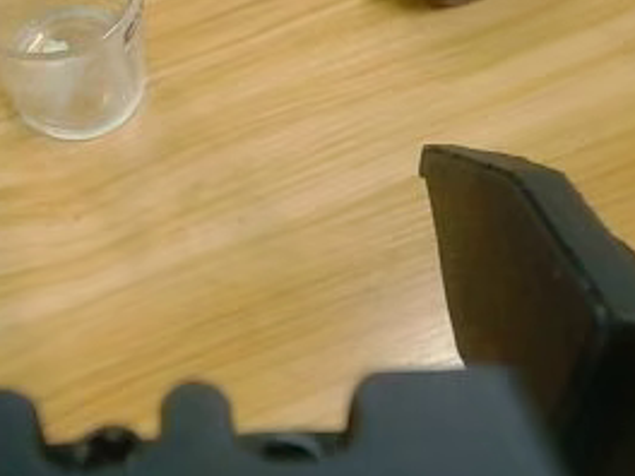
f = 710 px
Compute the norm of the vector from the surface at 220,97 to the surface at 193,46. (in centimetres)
Between the surface at 220,97 and the surface at 193,46, the distance is 2.9 centimetres.
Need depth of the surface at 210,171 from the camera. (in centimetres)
From where the picture was taken, the surface at 210,171 is about 32.6 centimetres away.
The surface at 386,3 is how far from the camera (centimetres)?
The surface at 386,3 is at a depth of 36.5 centimetres.
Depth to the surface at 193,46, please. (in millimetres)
From the lens, the surface at 193,46 is about 341 millimetres away.
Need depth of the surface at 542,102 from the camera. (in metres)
The distance between the lens and the surface at 542,102 is 0.365 metres.
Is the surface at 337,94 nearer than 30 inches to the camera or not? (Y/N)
Y
